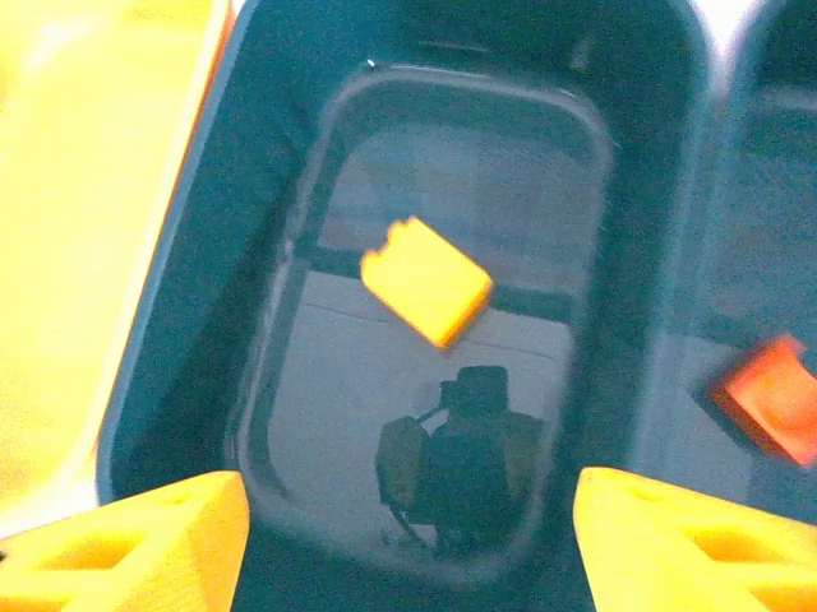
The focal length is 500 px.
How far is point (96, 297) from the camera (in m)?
0.241
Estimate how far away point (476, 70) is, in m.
0.227
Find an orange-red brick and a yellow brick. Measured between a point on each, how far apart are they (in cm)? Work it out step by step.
Orange-red brick: at (766, 395), depth ≈ 17.7 cm
Yellow brick: at (425, 281), depth ≈ 18.8 cm
Gap in the image plane ≈ 12.8 cm
Depth gap = 18.8 - 17.7 = 1.1 cm
Total distance = √(gap in the image plane² + depth gap²) = √(12.8² + 1.1²) = 12.8 cm
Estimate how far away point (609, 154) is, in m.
0.215
